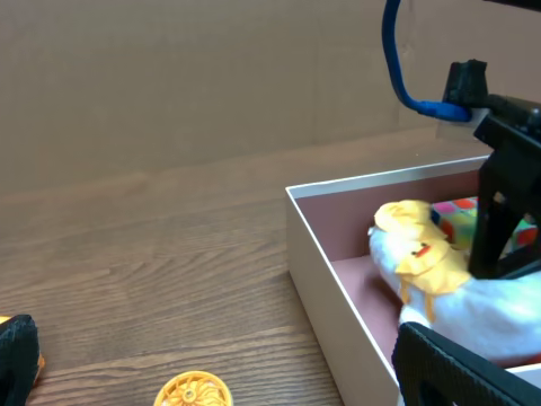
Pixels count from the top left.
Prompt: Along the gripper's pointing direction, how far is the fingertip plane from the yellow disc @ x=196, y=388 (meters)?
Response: Approx. 0.091 meters

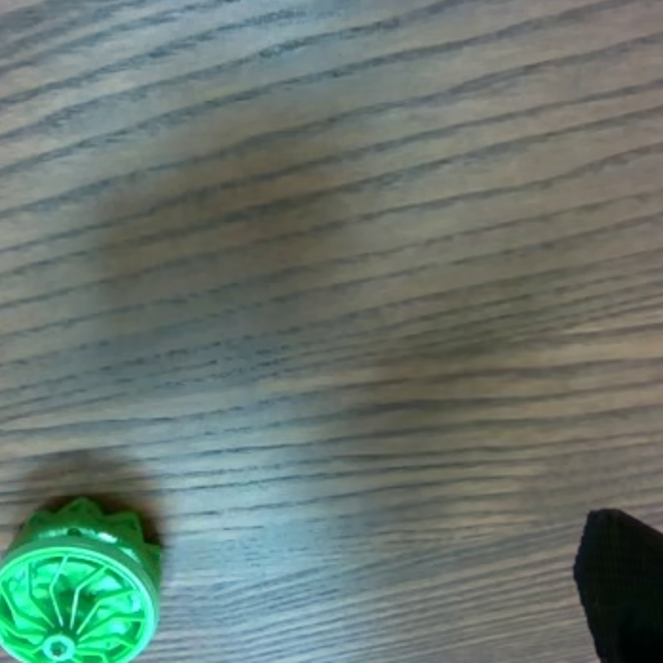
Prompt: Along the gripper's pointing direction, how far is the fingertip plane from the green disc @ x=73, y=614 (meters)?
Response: Approx. 0.057 meters

